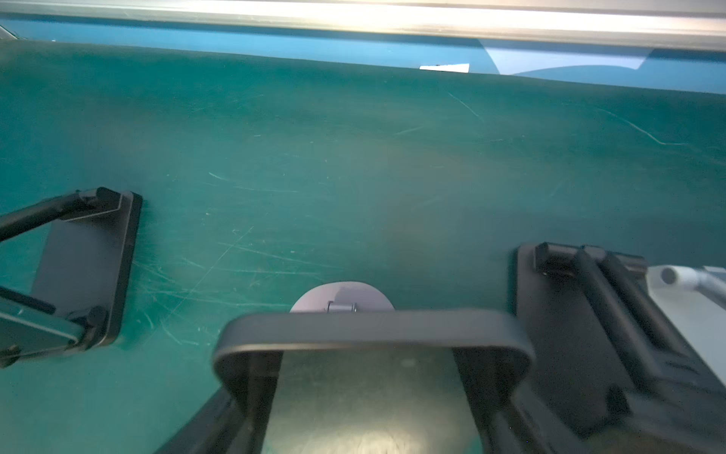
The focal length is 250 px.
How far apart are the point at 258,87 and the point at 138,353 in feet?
0.748

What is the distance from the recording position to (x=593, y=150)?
200 mm

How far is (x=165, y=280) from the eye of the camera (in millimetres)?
195

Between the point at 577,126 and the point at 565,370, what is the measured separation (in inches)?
6.78

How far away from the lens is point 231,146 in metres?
0.233

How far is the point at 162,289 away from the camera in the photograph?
0.193 meters

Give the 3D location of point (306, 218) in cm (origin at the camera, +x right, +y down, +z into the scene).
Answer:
(-4.7, 0.7, 20.2)

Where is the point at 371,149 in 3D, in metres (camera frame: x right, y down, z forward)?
(0.005, -0.048, 0.219)

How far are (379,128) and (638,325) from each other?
19.4 centimetres

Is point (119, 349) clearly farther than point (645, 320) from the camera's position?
Yes

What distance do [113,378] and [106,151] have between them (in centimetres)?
19.2

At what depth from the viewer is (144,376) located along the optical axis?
17.3cm

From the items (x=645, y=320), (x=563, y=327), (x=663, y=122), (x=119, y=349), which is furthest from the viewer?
(x=663, y=122)

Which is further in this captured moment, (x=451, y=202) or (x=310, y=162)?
(x=310, y=162)

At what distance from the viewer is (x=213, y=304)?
0.185 m

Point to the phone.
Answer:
(373, 327)

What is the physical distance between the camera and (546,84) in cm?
22.4

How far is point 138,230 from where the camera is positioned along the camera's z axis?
0.212 meters
